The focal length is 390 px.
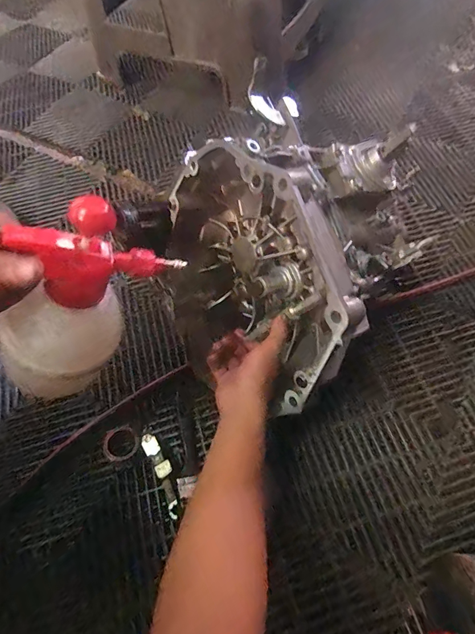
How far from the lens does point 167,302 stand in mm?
594

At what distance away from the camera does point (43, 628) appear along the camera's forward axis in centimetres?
48.5

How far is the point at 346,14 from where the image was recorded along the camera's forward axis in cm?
102.2

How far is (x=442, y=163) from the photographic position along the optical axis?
0.783 meters

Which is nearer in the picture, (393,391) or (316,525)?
(316,525)

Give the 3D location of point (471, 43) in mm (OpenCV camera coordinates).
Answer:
(618, -721, 952)

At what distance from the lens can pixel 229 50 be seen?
797mm

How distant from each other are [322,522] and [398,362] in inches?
10.27

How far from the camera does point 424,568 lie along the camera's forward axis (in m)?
0.475

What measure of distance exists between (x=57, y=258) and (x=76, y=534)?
417 mm

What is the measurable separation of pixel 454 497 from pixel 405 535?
0.273 ft

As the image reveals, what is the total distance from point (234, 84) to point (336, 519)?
864 mm

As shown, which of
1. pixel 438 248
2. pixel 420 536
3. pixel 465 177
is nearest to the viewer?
pixel 420 536

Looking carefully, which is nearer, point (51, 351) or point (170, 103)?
point (51, 351)

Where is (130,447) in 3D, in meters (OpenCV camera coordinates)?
(-0.155, 0.188, 0.583)

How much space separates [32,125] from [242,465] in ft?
3.279

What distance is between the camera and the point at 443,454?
1.781ft

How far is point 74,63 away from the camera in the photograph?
3.414ft

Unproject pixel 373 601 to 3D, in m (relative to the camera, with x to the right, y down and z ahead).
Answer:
(0.161, 0.331, 0.472)

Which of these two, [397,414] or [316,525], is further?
[397,414]

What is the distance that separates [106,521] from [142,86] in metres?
0.955

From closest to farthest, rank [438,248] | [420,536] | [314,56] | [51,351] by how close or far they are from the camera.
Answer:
[51,351]
[420,536]
[438,248]
[314,56]

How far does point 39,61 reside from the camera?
1.049 metres
